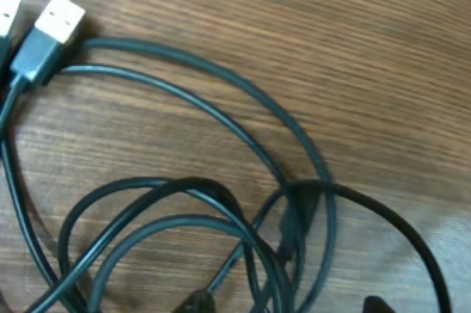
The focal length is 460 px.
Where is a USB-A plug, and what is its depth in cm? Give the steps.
Pixel: (44, 48)
Edges: (23, 84), (69, 2)
Apparent span = √((69 - 23)² + (84 - 2)²) = 94 px
True span ≈ 3.2 cm
Depth = focal length × true span / apparent span = 460 × 3.2 / 94 = 15.7 cm
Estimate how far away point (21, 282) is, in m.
0.164
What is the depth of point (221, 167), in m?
0.184
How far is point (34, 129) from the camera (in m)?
0.161
